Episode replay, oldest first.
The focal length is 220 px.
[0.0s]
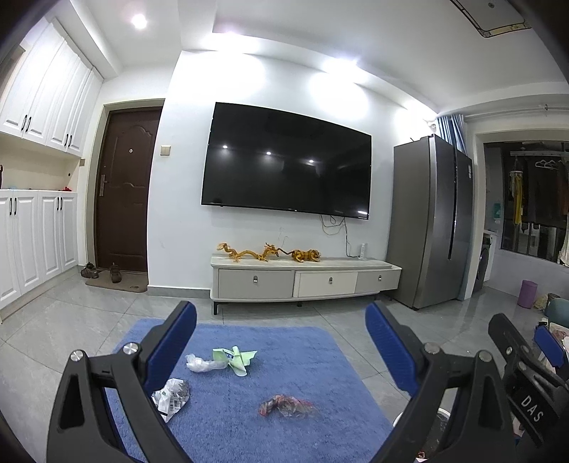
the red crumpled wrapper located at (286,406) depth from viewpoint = 0.30 m
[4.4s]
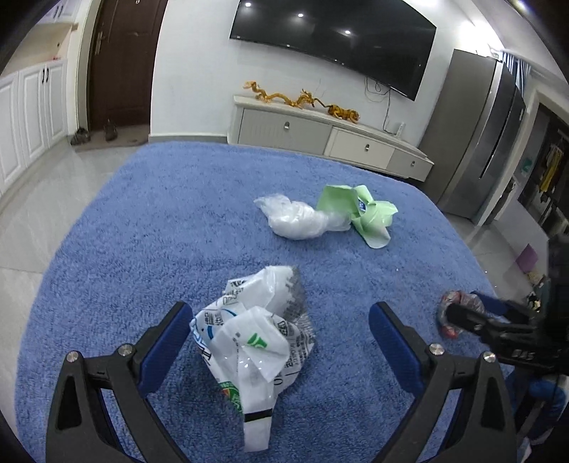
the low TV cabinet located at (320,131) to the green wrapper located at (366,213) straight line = 1.26 m
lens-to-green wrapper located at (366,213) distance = 0.22 m
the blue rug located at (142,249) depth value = 0.15 m
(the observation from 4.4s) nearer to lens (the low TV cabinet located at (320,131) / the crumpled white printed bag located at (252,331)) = the crumpled white printed bag
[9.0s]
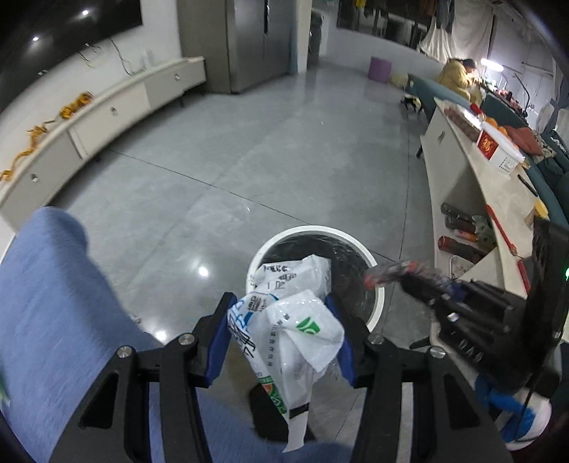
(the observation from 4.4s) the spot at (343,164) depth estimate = 0.38 m
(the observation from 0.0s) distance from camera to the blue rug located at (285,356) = 0.48 m
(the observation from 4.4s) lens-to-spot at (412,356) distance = 0.07 m
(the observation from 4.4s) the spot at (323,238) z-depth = 0.21 m
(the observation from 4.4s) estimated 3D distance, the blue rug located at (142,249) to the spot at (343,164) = 0.36 m
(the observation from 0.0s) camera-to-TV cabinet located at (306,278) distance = 1.71 m
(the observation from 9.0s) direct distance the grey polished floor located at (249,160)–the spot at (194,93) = 1.29 m
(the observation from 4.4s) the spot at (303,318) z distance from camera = 0.12 m
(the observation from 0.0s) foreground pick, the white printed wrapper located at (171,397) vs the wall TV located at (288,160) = the white printed wrapper
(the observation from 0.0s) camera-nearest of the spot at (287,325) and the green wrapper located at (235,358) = the green wrapper located at (235,358)
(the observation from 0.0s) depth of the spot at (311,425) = 0.27 m
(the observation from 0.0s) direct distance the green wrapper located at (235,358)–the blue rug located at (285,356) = 0.13 m
